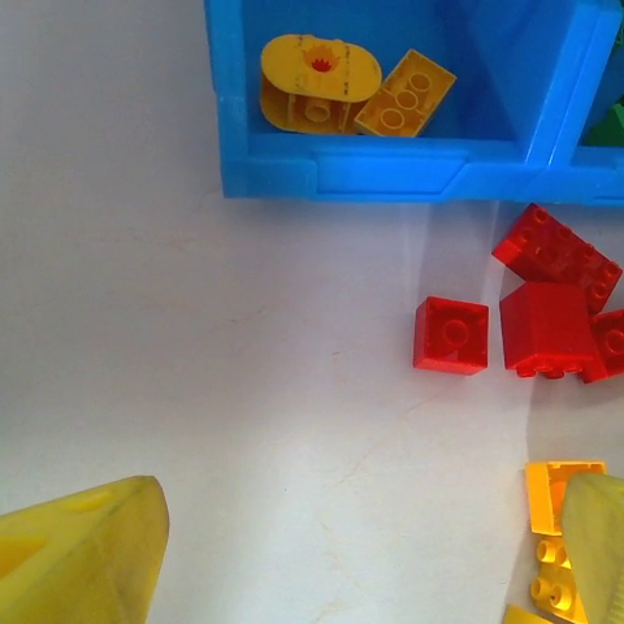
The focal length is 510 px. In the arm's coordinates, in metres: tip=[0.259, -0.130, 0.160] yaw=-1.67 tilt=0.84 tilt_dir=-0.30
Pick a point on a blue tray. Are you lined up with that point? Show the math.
Blue tray: at (534, 64)
Spot straight below the gripper: (291, 505)
Gap right in the image ~ 0.094 m
Gap up in the image ~ 0.185 m
Image right, in the arm's axes = (cos(yaw), sin(yaw)) = (cos(-1.67), sin(-1.67)) = (-0.099, -0.995)
Image up, in the arm's axes = (-sin(yaw), cos(yaw)) = (0.995, -0.099)
Move = gap right * image right + gap up * image up = 0.094 * (-0.099, -0.995) + 0.185 * (0.995, -0.099) = (0.175, -0.112) m
New position = tip + move = (0.259, -0.130) + (0.175, -0.112) = (0.434, -0.242) m
Length of the move = sqrt(0.175**2 + (-0.112)**2) = 0.208 m
Lined up (within 0.02 m)? 0.208 >= 0.02, so no
